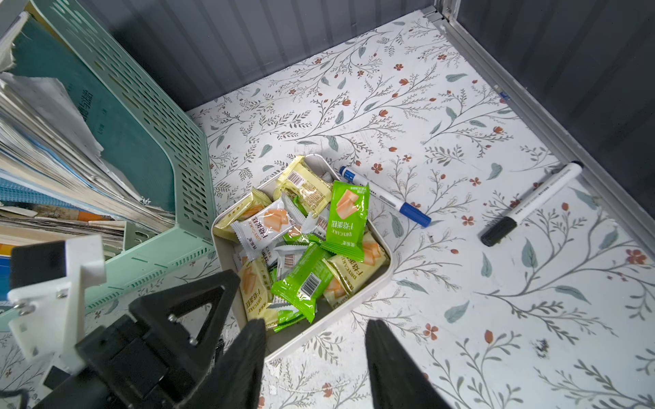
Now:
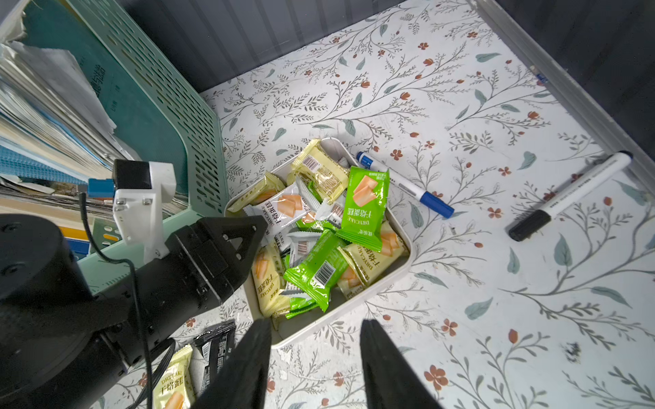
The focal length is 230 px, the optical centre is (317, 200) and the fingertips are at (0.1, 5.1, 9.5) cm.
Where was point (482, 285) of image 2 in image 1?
[459, 289]
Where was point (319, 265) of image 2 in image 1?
[305, 277]
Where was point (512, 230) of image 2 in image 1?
[484, 236]
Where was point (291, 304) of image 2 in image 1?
[279, 317]
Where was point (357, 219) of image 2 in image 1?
[340, 231]
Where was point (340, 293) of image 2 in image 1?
[326, 304]
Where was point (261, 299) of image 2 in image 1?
[249, 314]
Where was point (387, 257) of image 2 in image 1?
[370, 267]
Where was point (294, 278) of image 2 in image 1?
[281, 291]
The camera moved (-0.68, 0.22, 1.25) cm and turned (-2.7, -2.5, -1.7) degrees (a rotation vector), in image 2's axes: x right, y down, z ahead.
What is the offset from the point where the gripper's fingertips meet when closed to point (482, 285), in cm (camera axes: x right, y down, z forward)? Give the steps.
Match in image 1: (459, 289)
Lens distortion: small
Corrected for the turn = (459, 289) rotated by (2.7, 2.5, 1.7) degrees = (468, 283)
Shift in x = 468 − 482 = -14 px
Pixels from centre = 468 − 317 = 151 px
Depth = (focal length × move right − pixels from centre × move ahead) ÷ shift = (230 × (-0.68) − 151 × 1.25) ÷ (-14) = (-156.4 − 188.75) ÷ (-14) = -345.15 ÷ (-14) = 24.7 cm
Right of the camera ≈ 17.9 cm
Down from the camera ≈ 8.5 cm
From the fingertips = (right, down, depth) − fingertips = (17.9, 8.5, 24.7) − (0.1, 5.1, 9.5) = (17.8, 3.4, 15.2) cm
Would the fingertips close on that exact spot? no
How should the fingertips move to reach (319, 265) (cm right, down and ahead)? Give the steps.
Match in image 1: (305, 277)
Lens distortion: small
Corrected for the turn = (305, 277) rotated by (2.7, 2.5, 1.7) degrees = (313, 265)
Shift in x = 313 − 319 = -6 px, too small to triangulate
Depth by eye ≈ 24.5 cm
Right of the camera ≈ 0.2 cm
Down from the camera ≈ 6.5 cm
From the fingertips = (right, down, depth) − fingertips = (0.2, 6.5, 24.5) − (0.1, 5.1, 9.5) = (0.1, 1.4, 15.0) cm
Would the fingertips close on that exact spot? no
